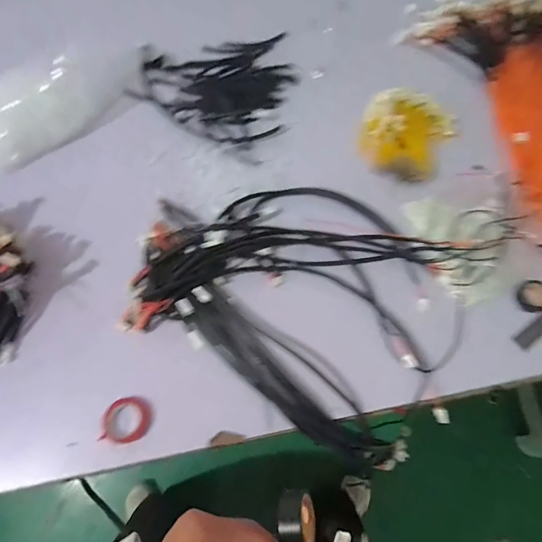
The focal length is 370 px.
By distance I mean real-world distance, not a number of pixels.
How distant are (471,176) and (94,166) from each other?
0.678 m

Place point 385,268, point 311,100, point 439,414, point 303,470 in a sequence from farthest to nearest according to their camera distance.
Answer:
point 303,470 → point 311,100 → point 385,268 → point 439,414

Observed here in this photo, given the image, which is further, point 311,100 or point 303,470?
point 303,470

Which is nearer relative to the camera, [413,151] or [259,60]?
[413,151]

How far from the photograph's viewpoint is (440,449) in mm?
1432

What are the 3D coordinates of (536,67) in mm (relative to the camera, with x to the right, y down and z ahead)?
(533, -408, 736)

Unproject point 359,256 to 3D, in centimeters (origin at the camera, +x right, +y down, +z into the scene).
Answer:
(14.5, -2.3, 60.0)

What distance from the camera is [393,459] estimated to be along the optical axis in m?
0.563

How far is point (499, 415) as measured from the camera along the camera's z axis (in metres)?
1.256

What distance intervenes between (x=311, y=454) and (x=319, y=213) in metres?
0.836

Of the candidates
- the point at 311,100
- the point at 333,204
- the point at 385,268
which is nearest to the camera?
the point at 385,268

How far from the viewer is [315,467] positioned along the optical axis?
1.126 meters

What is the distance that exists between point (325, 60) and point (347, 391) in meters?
0.647

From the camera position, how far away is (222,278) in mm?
571

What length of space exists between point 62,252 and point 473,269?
0.649m

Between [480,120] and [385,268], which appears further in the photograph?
[480,120]

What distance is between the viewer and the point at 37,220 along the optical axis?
25.17 inches

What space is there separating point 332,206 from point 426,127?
224 mm

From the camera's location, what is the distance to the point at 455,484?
1.397 m

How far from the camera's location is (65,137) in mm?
686

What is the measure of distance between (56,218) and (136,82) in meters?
0.317

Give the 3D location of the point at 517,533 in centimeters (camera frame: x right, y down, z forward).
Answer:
(88.1, 94.0, 131.4)

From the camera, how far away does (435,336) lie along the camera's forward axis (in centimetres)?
54.7
